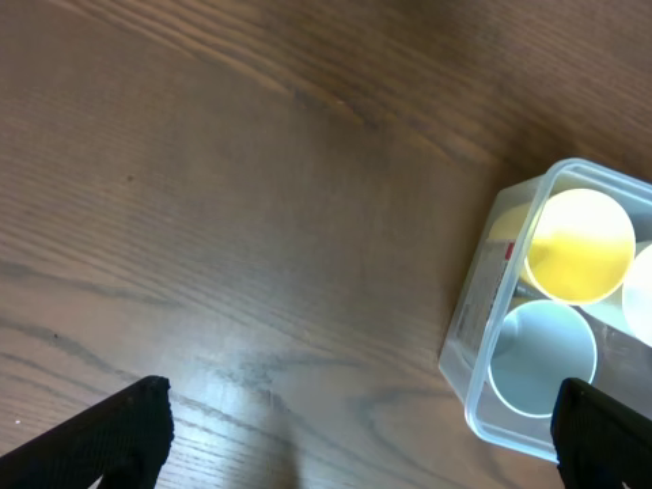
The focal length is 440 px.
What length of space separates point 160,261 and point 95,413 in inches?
11.09

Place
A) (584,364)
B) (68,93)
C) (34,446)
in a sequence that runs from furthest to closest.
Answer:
(68,93)
(584,364)
(34,446)

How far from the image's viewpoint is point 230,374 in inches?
13.86

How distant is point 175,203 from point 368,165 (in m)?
0.152

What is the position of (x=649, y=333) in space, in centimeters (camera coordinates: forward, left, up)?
(28.2, -22.0, -6.0)

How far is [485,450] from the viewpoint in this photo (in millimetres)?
369

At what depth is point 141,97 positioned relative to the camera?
1.112ft

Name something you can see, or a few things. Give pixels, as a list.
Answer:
- container (489, 306)

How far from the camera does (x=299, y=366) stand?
35.5cm

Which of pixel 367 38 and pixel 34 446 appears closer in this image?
pixel 34 446

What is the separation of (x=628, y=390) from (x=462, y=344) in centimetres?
18.8

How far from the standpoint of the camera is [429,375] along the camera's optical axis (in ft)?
1.191

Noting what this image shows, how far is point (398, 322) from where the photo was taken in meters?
0.359

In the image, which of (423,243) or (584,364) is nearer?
(584,364)

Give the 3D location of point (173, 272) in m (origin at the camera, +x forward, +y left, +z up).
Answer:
(0.346, 0.116, -0.021)

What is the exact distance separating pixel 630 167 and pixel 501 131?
0.408ft

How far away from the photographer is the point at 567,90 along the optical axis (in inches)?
14.22

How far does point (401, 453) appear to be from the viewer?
364 millimetres
